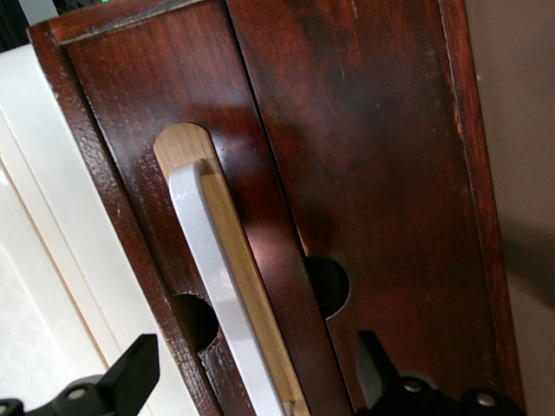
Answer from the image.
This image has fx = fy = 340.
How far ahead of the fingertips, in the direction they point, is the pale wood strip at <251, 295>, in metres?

0.021 m

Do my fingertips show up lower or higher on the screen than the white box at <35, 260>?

lower

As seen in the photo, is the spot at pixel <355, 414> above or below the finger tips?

below

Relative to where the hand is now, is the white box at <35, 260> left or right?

left

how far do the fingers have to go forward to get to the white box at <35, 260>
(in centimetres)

2.7 cm

